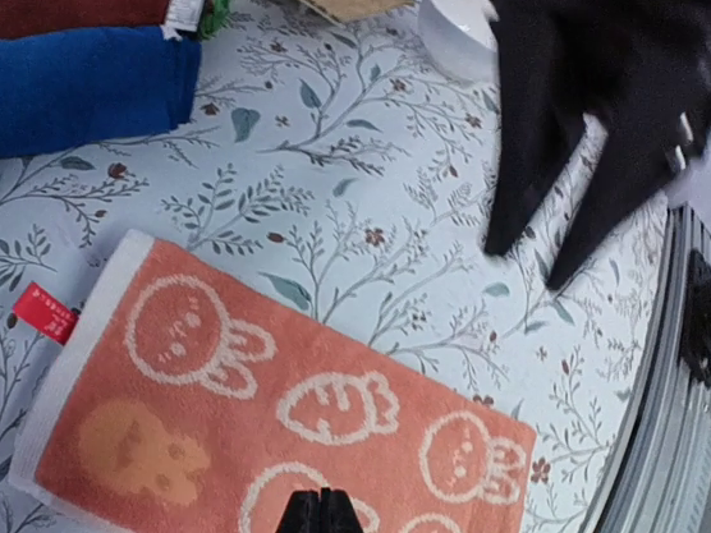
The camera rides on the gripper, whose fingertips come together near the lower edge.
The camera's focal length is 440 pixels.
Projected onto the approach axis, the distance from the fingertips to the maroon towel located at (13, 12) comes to 17.9 cm.
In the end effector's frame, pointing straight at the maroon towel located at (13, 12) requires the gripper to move up.
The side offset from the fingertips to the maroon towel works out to 19.0 cm left.
